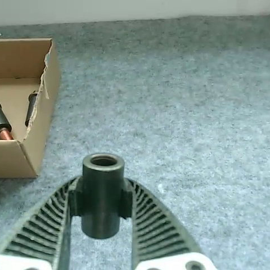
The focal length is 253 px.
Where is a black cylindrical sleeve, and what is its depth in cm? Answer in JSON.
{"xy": [103, 214], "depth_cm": 10.8}
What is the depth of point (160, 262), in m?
0.072
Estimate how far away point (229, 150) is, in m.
0.240
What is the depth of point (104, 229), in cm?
11.1
